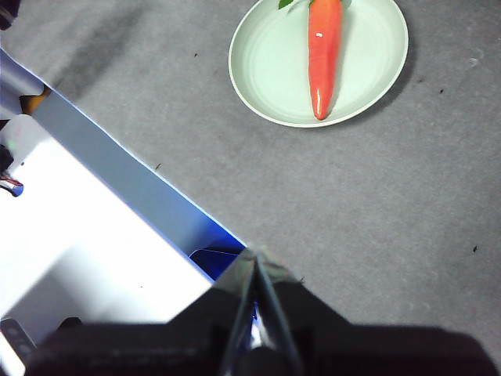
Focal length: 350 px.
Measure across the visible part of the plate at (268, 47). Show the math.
Real span: about 19.2 cm
Edge pixels: (228, 63), (403, 63)
Apparent span = 403 - 228 = 175 px
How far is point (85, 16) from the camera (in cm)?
53.3
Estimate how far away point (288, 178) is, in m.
0.39
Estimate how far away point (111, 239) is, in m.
0.41
